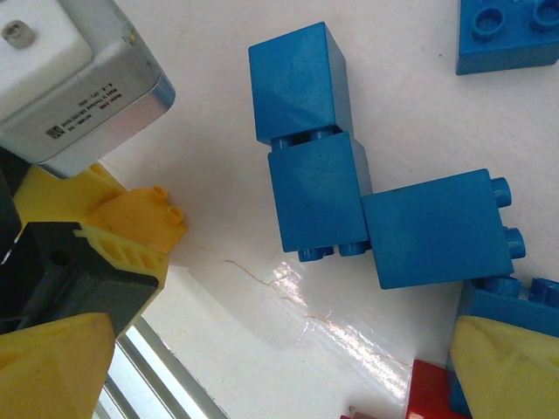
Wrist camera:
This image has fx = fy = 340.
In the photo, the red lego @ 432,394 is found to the right of the gripper.
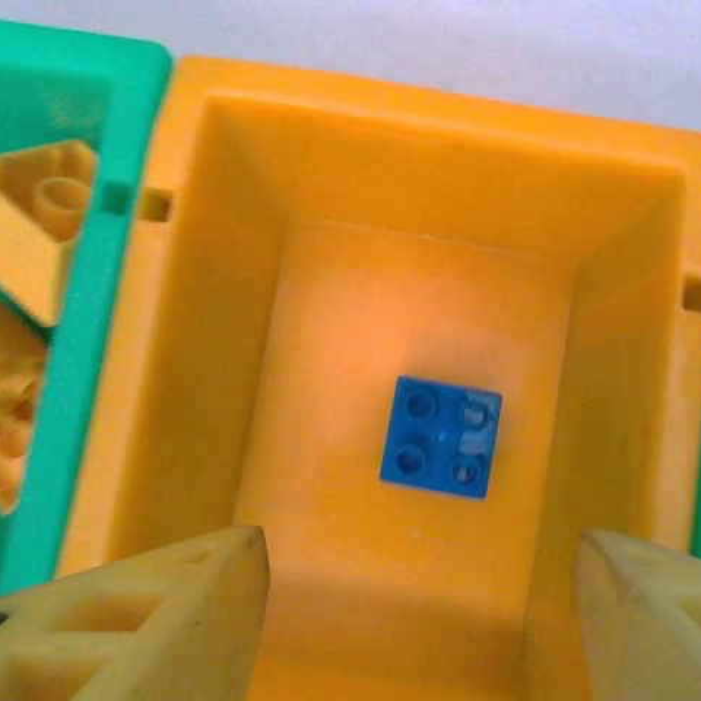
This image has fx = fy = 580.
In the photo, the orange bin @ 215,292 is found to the left of the gripper.
